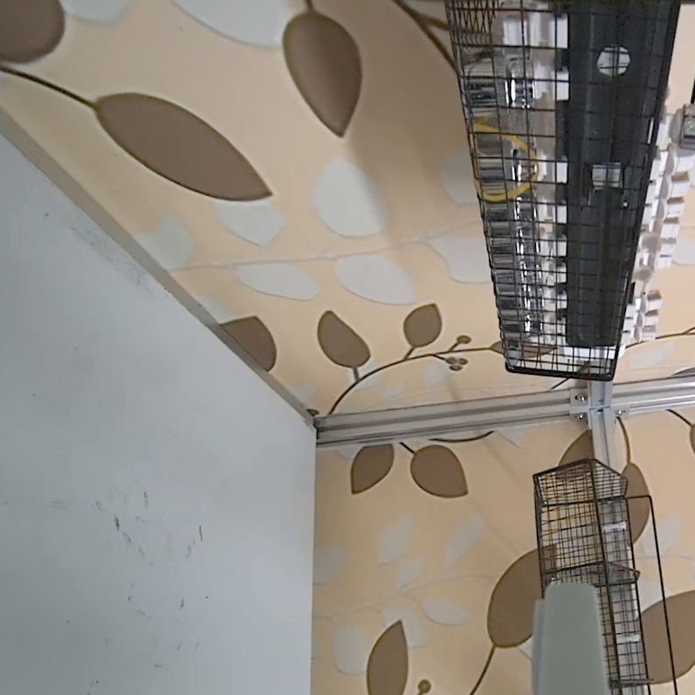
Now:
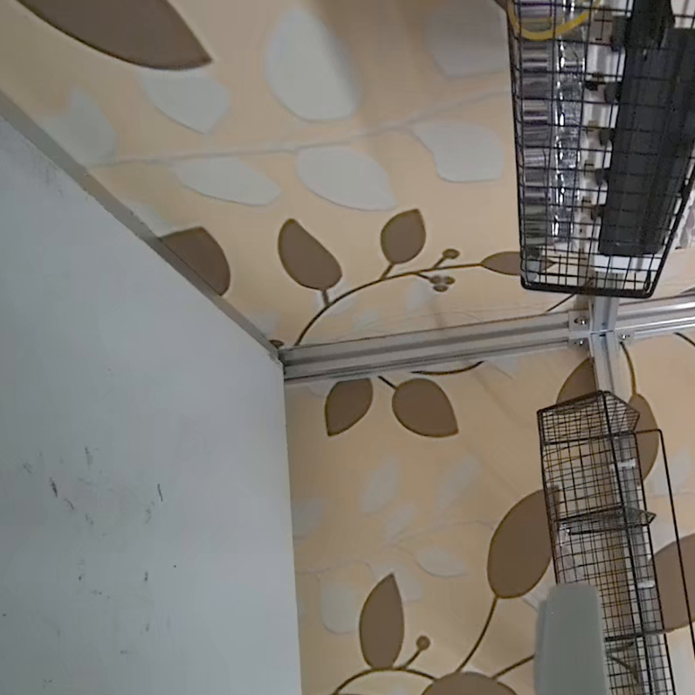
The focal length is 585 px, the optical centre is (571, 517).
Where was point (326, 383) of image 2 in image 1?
[354, 447]
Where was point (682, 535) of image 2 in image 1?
[668, 594]
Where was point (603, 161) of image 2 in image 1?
[560, 278]
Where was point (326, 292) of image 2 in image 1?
[356, 369]
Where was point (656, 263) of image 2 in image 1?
[612, 353]
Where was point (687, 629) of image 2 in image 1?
[671, 684]
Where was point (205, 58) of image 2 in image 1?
[267, 193]
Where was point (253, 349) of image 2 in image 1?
[291, 416]
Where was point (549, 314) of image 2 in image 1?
[552, 391]
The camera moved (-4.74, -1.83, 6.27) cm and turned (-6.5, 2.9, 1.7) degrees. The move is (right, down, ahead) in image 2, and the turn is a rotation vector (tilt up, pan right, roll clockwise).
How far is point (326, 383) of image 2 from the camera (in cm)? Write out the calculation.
Match in image 1: (354, 447)
Lens distortion: small, but non-square pixels can throw off triangulation
Depth by eye: about 79.0 cm
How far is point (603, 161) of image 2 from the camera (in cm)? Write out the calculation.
Match in image 1: (560, 278)
Lens distortion: small, but non-square pixels can throw off triangulation
Depth by eye: about 29.3 cm
